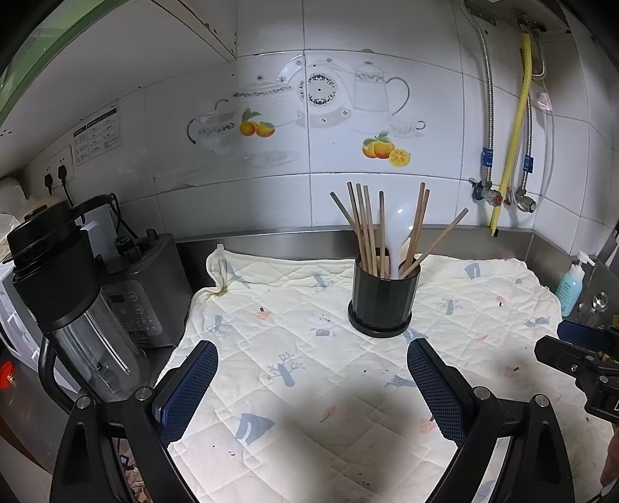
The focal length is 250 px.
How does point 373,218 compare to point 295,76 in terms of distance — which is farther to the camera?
point 373,218

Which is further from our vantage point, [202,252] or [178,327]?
[202,252]

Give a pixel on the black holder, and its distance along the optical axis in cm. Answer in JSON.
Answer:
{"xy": [380, 301], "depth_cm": 34.4}

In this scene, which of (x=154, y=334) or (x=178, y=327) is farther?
(x=178, y=327)

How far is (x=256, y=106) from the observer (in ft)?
1.267

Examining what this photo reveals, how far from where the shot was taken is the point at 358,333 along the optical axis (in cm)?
38.0

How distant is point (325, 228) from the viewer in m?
0.489

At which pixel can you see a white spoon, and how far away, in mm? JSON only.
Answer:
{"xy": [398, 233], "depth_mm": 391}

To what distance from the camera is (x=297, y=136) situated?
1.373 feet

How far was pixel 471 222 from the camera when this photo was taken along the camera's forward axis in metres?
0.505

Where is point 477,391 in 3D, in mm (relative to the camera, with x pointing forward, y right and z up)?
(62, 60, -48)

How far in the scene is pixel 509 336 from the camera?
1.062ft

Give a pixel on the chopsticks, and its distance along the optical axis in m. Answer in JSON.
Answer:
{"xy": [370, 230], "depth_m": 0.399}

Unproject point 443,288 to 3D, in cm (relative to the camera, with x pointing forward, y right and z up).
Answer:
(46.9, 28.9, -7.6)

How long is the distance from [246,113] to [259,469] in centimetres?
53.4

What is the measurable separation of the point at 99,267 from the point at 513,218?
0.930 m

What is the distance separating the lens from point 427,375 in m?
0.086

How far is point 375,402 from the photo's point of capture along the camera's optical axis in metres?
0.263

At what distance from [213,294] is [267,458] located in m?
0.349

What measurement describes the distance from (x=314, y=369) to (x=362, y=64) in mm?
528
